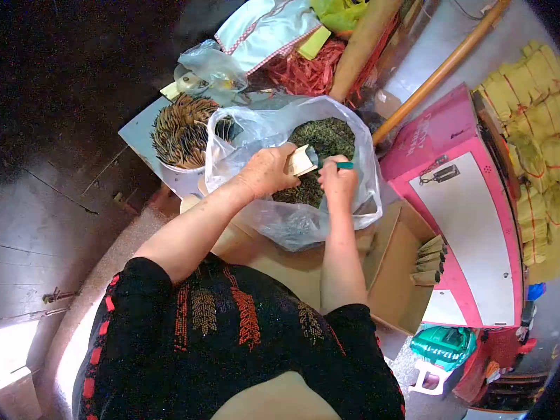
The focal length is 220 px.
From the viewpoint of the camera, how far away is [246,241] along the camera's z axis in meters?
0.452

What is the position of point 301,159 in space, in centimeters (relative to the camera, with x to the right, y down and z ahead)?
(3.7, -8.5, 35.4)

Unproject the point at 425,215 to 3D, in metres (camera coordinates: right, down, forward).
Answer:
(0.500, 0.019, 0.617)

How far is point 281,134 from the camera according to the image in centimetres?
42.5

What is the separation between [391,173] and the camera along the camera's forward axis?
2.892 ft

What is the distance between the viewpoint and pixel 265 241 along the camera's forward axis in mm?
460

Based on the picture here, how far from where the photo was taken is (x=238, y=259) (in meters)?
0.457

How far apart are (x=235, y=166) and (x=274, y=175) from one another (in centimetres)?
12.5

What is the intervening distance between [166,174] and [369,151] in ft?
1.490

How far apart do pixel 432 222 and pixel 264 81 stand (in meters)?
0.718

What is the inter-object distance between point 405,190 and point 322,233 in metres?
0.400

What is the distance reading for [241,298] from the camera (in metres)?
0.252

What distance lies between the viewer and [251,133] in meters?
0.368

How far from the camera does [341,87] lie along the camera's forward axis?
0.557 m

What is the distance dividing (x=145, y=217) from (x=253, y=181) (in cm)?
72.2

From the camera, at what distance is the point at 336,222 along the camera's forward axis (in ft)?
1.263

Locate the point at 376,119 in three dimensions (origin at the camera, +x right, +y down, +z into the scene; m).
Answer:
(0.429, -0.395, 0.818)
